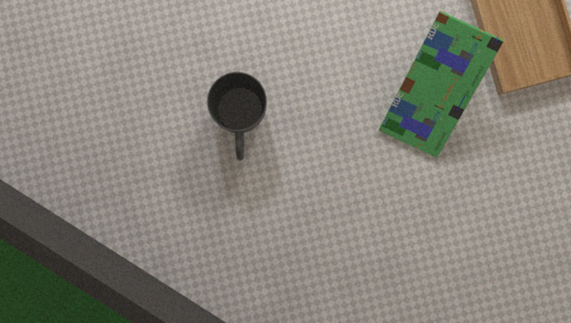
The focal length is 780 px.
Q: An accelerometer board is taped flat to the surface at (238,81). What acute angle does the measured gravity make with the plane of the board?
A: 6 degrees
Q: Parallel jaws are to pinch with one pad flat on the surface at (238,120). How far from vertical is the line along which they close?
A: 0 degrees
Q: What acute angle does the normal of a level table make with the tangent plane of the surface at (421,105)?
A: 57 degrees
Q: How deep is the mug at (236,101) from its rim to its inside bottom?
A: 8.2 cm
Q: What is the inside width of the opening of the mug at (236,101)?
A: 7.8 cm
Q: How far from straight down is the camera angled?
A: 4 degrees
